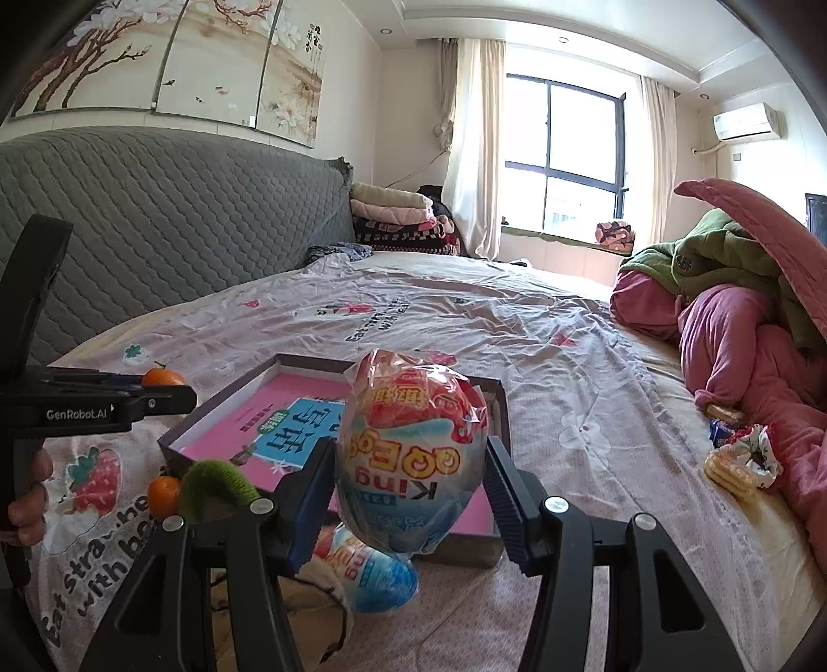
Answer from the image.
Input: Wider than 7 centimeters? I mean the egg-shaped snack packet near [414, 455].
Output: no
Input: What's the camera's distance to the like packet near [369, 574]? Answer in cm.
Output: roughly 13.1 centimeters
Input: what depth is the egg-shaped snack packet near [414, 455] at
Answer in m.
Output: roughly 0.089 meters
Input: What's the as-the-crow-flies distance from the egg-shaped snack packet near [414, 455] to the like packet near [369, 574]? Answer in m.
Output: roughly 0.091 meters
